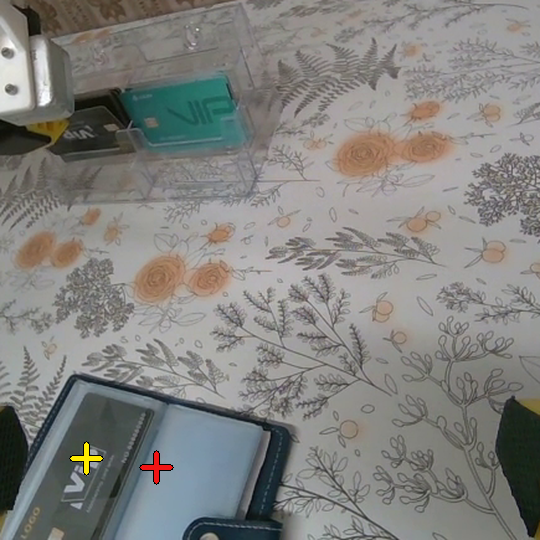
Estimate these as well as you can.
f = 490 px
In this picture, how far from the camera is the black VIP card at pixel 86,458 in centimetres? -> 26.8 cm
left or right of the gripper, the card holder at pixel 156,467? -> left
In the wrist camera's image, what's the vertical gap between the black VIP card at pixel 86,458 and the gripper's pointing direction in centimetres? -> 15.1 cm down
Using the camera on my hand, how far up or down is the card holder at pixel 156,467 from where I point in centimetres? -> 14.2 cm down
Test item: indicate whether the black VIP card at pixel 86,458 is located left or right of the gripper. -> left
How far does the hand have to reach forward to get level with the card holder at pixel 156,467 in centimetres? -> 11.0 cm
